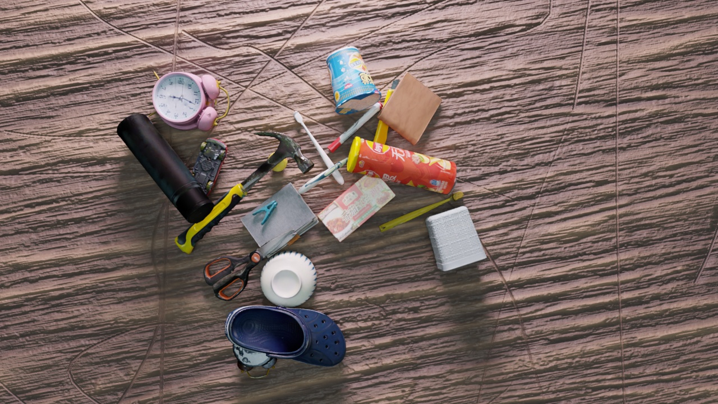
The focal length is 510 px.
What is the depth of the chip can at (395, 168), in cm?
103.4
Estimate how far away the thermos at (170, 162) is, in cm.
101.5
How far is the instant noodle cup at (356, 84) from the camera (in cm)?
103.9
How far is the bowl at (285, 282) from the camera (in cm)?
104.3
